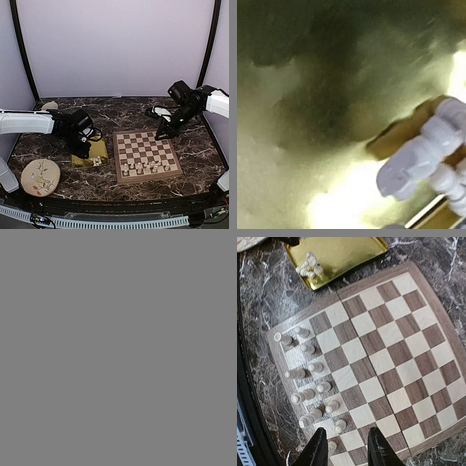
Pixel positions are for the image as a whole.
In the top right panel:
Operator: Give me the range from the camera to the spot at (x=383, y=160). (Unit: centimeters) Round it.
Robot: The depth is 14 cm.
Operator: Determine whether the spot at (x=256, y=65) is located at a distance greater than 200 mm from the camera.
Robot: no
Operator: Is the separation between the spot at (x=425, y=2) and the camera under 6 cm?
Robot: no
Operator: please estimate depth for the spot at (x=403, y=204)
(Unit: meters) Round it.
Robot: The depth is 0.15 m.
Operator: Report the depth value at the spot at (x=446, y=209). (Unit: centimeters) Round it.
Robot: Around 15 cm.
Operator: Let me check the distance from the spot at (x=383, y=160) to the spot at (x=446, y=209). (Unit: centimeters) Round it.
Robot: I'd say 4 cm.
